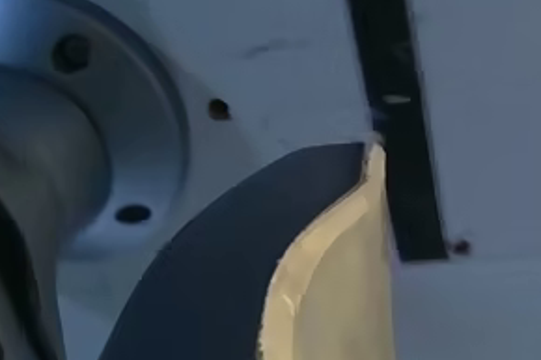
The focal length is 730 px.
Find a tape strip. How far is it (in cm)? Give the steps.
Location: (385, 53)
Opposite edges: (359, 54), (412, 44)
Size in pixels = √((412 - 359)² + (54 - 44)²) = 54 px
Physical size ≈ 1.8 cm
Distance from the camera = focal length · physical size / size in pixels = 730 · 1.8 / 54 = 24.3 cm
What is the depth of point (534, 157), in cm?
25.8
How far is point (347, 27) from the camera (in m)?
0.239
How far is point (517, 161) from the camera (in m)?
0.260
